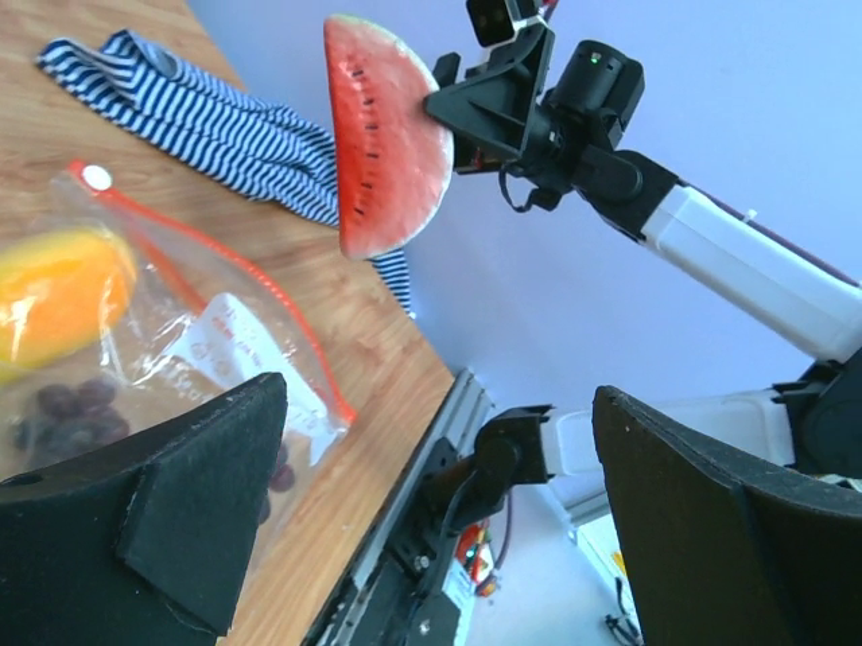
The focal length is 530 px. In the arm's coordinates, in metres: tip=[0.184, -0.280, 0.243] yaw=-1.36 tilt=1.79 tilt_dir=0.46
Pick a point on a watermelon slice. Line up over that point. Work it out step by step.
Watermelon slice: pixel (393, 151)
Where the gripper would land: below the image
Offset right in the image: about -0.031 m
Offset up in the image: about 0.242 m
Image right, in the arm's axes = (cos(yaw), sin(yaw)) = (cos(-1.36), sin(-1.36)) = (0.209, -0.978)
Image up, in the arm's axes = (-sin(yaw), cos(yaw)) = (0.978, 0.209)
Move = offset right * image right + offset up * image up = -0.031 * (0.209, -0.978) + 0.242 * (0.978, 0.209) = (0.230, 0.081) m
Goal = tip + move = (0.184, -0.280) + (0.230, 0.081) = (0.414, -0.199) m
Distance to move = sqrt(0.230^2 + 0.081^2) = 0.244 m
Lined up already (within 0.02 m)? 0.244 >= 0.02, so no
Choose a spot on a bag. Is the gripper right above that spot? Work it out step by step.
Bag: pixel (136, 319)
Where the gripper would land: below the image
Offset right in the image: about -0.068 m
Offset up in the image: about 0.141 m
Image right, in the arm's axes = (cos(yaw), sin(yaw)) = (cos(-1.36), sin(-1.36)) = (0.209, -0.978)
Image up, in the arm's axes = (-sin(yaw), cos(yaw)) = (0.978, 0.209)
Move = offset right * image right + offset up * image up = -0.068 * (0.209, -0.978) + 0.141 * (0.978, 0.209) = (0.124, 0.096) m
Goal = tip + move = (0.184, -0.280) + (0.124, 0.096) = (0.308, -0.184) m
Distance to move = sqrt(0.124^2 + 0.096^2) = 0.157 m
Lined up (within 0.02 m)? 0.157 >= 0.02, so no
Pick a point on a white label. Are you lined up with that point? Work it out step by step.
White label: pixel (225, 343)
Where the gripper would land: below the image
Offset right in the image: about -0.023 m
Offset up in the image: about 0.147 m
Image right, in the arm's axes = (cos(yaw), sin(yaw)) = (cos(-1.36), sin(-1.36)) = (0.209, -0.978)
Image up, in the arm's axes = (-sin(yaw), cos(yaw)) = (0.978, 0.209)
Move = offset right * image right + offset up * image up = -0.023 * (0.209, -0.978) + 0.147 * (0.978, 0.209) = (0.139, 0.053) m
Goal = tip + move = (0.184, -0.280) + (0.139, 0.053) = (0.323, -0.227) m
Distance to move = sqrt(0.139^2 + 0.053^2) = 0.149 m
Lined up (within 0.02 m)? 0.149 >= 0.02, so no
